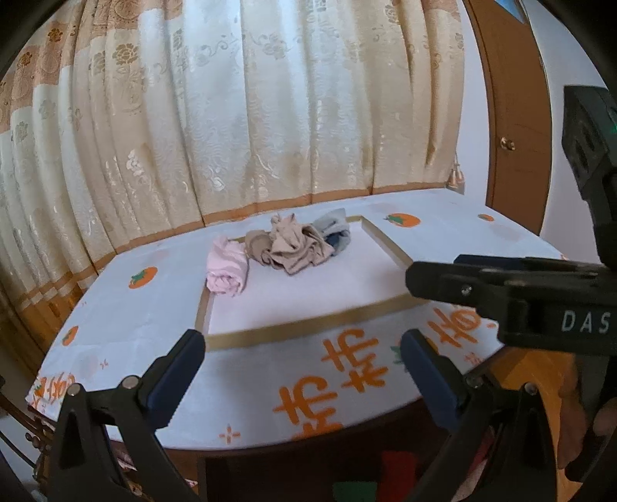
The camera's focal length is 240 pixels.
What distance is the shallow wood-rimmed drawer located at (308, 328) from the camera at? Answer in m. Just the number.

0.268

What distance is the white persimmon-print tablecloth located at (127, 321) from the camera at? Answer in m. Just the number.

0.325

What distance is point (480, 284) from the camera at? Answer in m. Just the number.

0.076

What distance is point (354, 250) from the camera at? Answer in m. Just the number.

0.424

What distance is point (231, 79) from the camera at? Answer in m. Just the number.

0.429

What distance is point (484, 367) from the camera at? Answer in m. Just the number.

0.187

